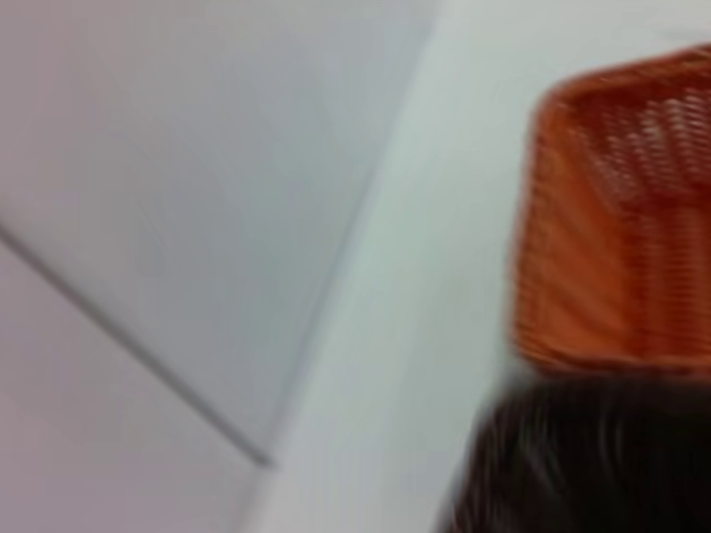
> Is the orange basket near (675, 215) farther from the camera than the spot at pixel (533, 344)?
yes
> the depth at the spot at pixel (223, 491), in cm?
49.5 centimeters or so.
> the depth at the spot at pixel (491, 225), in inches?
The depth is 21.5 inches.
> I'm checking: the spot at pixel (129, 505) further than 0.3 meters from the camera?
yes
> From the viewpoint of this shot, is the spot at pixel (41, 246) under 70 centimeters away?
yes
